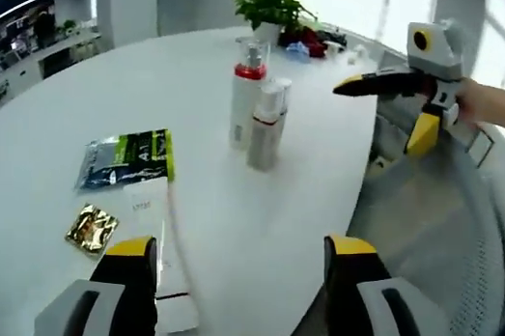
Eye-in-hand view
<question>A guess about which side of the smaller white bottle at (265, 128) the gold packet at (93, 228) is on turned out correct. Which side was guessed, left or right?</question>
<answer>left</answer>
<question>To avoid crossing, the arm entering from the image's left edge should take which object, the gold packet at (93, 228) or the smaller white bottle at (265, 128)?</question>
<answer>the gold packet</answer>
